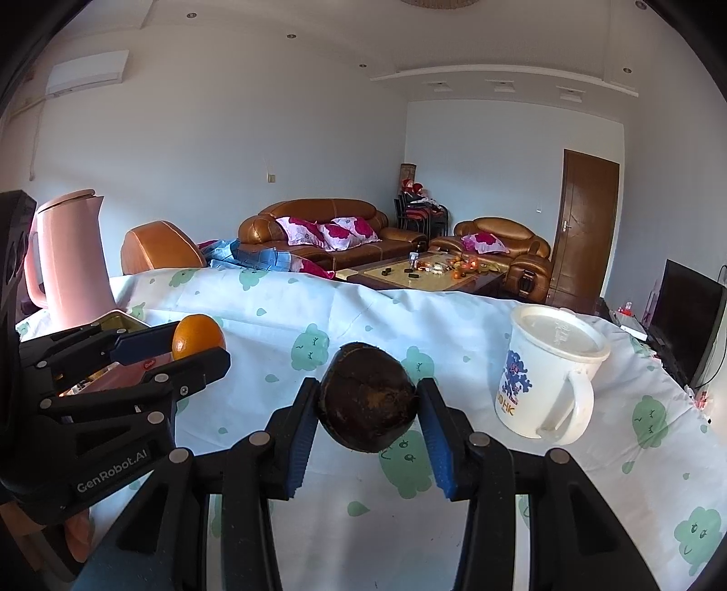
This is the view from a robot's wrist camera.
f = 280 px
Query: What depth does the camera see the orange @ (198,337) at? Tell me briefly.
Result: It's roughly 0.14 m from the lens.
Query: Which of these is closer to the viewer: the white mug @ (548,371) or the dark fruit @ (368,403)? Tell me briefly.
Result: It's the dark fruit.
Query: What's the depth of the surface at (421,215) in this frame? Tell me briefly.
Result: It's roughly 3.75 m from the lens.
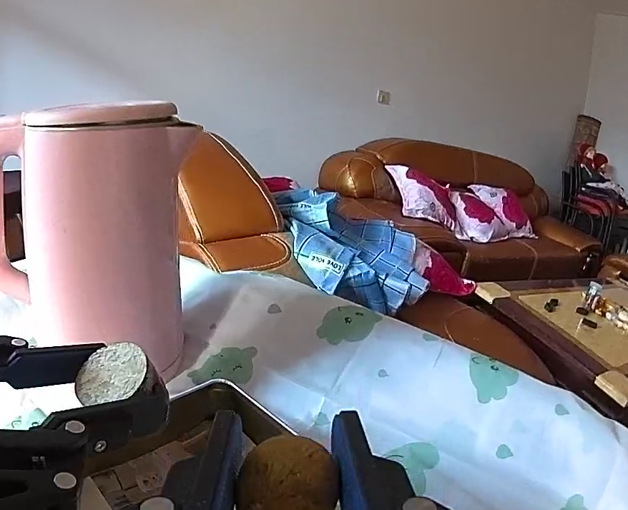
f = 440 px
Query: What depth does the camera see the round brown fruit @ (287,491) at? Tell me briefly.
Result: It's roughly 0.09 m from the lens.
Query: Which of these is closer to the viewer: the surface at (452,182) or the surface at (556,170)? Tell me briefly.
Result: It's the surface at (452,182).
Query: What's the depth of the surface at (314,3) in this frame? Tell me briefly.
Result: It's roughly 2.38 m from the lens.
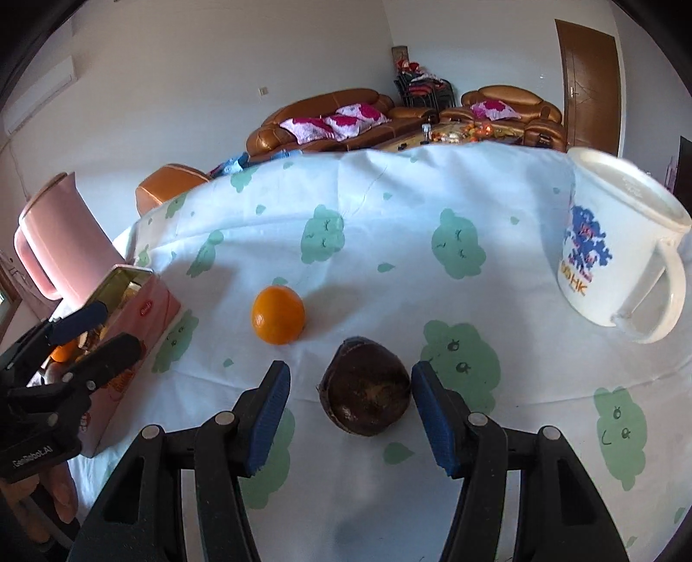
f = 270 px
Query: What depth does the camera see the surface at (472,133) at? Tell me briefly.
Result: It's roughly 1.41 m from the lens.
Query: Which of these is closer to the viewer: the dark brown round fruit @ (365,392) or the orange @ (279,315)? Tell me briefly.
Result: It's the dark brown round fruit.
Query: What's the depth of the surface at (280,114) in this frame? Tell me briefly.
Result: It's roughly 2.12 m from the lens.
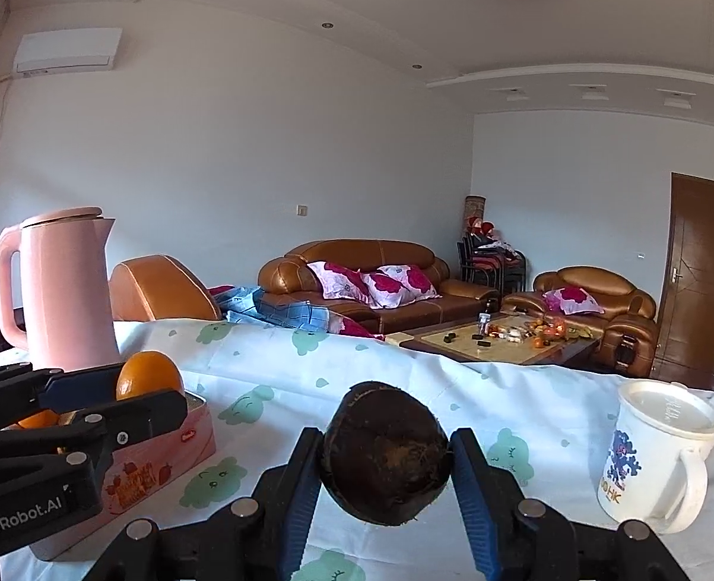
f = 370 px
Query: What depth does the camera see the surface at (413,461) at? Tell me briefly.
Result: It's roughly 0.10 m from the lens.
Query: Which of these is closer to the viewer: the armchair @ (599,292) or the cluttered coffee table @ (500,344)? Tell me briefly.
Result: It's the cluttered coffee table.
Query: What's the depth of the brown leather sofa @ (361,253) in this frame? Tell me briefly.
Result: It's roughly 3.18 m from the lens.
